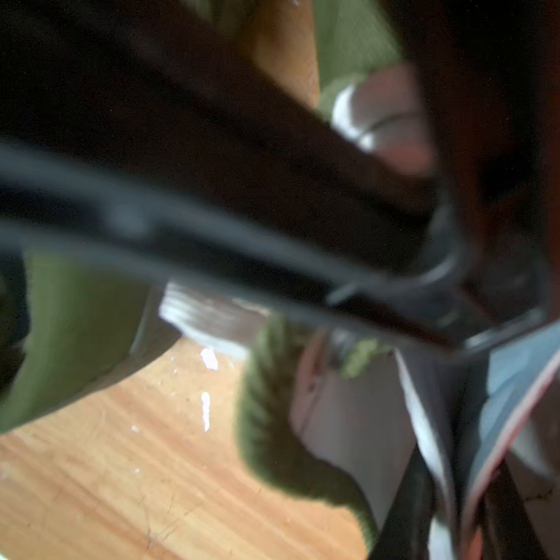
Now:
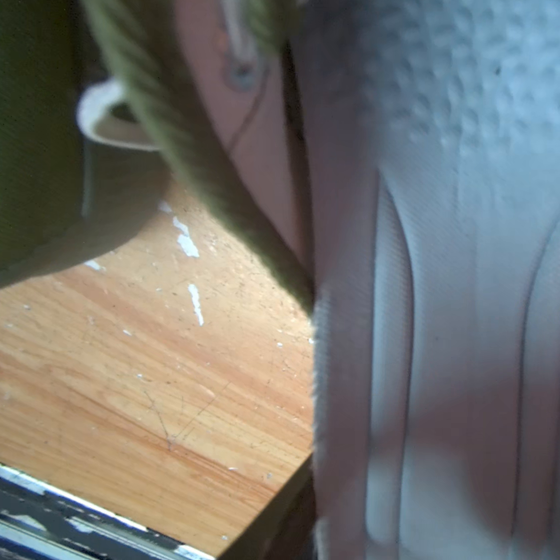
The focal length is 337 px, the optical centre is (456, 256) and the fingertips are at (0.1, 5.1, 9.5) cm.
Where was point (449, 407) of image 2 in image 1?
out of view
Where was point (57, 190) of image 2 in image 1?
[115, 340]
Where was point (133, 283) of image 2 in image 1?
[152, 386]
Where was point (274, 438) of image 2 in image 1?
[255, 548]
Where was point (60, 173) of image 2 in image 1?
[122, 327]
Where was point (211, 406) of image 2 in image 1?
[199, 508]
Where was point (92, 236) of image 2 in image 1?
[132, 366]
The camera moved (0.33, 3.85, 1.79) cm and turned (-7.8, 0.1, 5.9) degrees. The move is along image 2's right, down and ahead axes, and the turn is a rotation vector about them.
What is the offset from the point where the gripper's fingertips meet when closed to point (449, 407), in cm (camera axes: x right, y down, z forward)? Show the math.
In image 1: out of view, so can't triangulate
Depth by eye ~ 6.7 cm
Right of the camera ~ -0.1 cm
Down from the camera ~ 2.8 cm
Offset = (right, down, depth) - fingertips = (-0.1, 2.8, 6.7) - (0.1, 5.1, 9.5) = (-0.2, -2.3, -2.8) cm
Would closing now pinch that exact spot? no
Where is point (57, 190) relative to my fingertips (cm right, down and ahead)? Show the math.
In image 1: (115, 340)
Lens distortion: small
Without the rotation = (115, 340) rotated by (7.8, -0.1, -5.9) degrees = (132, 326)
Disparity in y = 326 - 190 = 136 px
Pixels from centre = 326 - 256 = 70 px
Depth = (focal length * move down - pixels from centre * move ahead) / disparity = (337 * 3.85 - 70 * 1.79) / 136 = (1297.45 - 125.3) / 136 = 1172.15 / 136 = 8.6 cm
Right of the camera = (x - centre x) * depth / focal length = (57 - 456) * 8.6 / 337 = -10.2 cm
Down from the camera = (y - centre y) * depth / focal length = (190 - 256) * 8.6 / 337 = -1.7 cm
Offset = (right, down, depth) - fingertips = (-10.2, -1.7, 8.6) - (0.1, 5.1, 9.5) = (-10.3, -6.8, -0.9) cm
Would closing now pinch that exact spot? no
